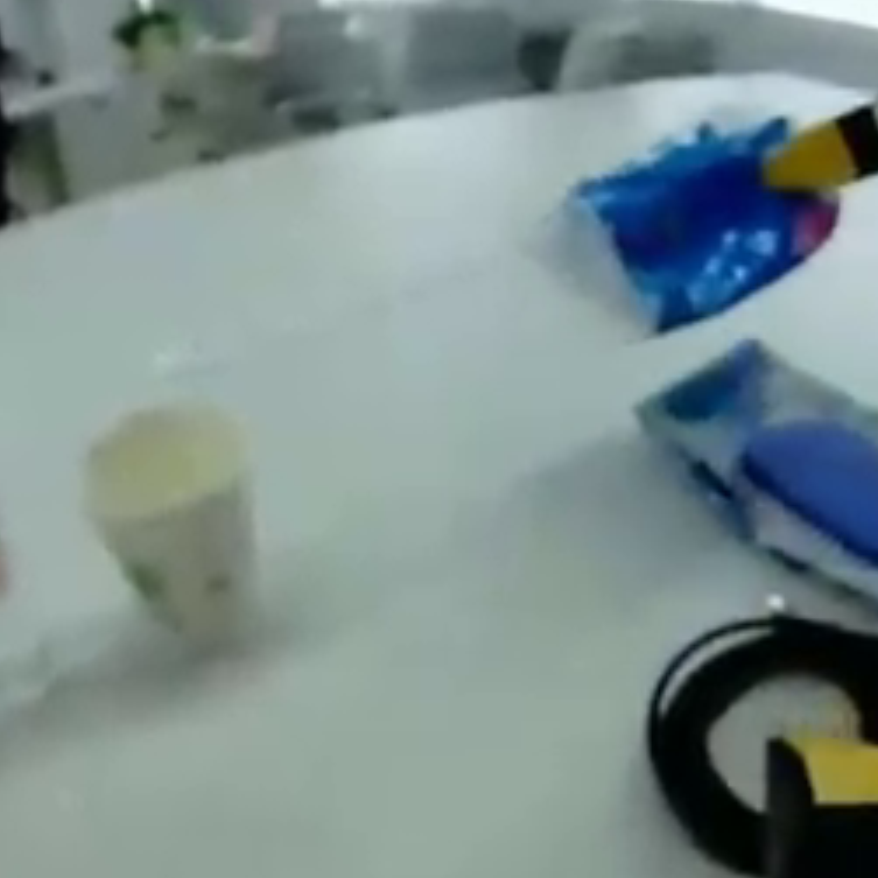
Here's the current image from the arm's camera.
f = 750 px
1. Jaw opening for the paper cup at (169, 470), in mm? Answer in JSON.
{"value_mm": 55}
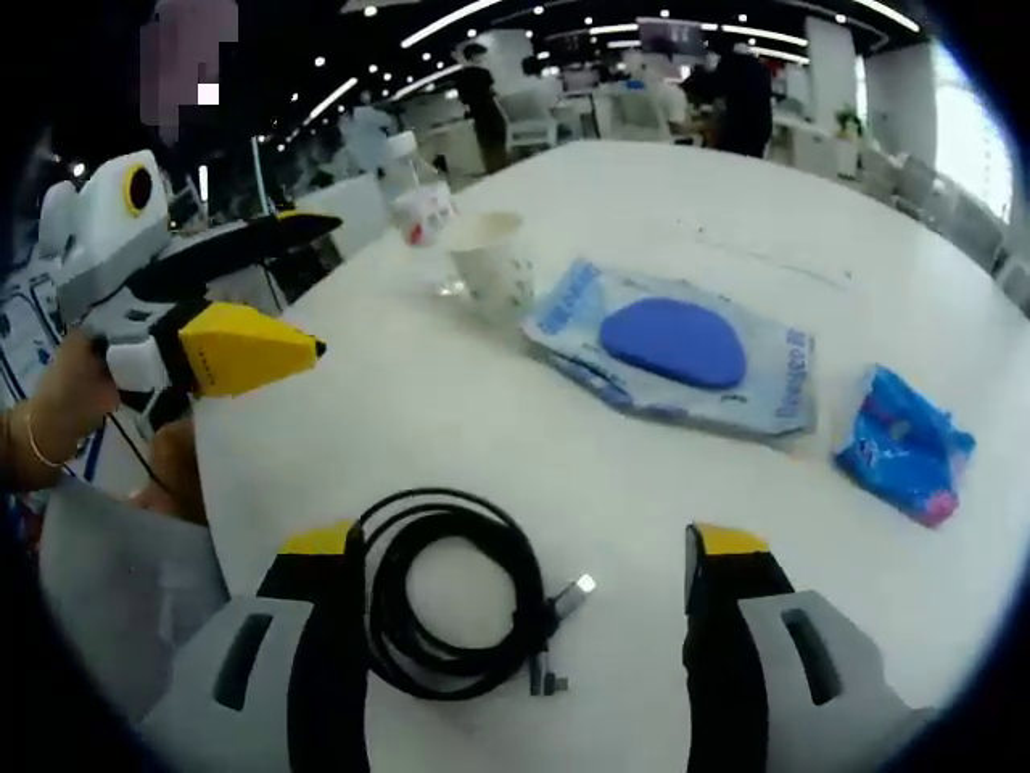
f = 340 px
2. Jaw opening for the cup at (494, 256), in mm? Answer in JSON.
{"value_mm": 55}
